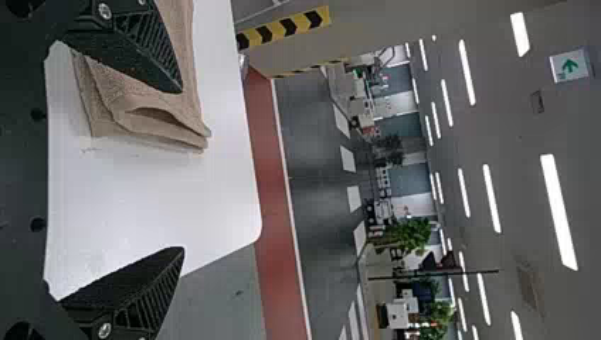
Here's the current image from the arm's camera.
Q: How far from the camera would you say the surface at (x=489, y=291) is? I need it in meters. Just the number.
A: 6.83
Q: How far from the camera would you say the surface at (x=352, y=170) is? I need it in meters. Just the number.
A: 7.74
Q: How far from the camera would you say the surface at (x=326, y=82) is? I need it in meters. Just the number.
A: 6.50
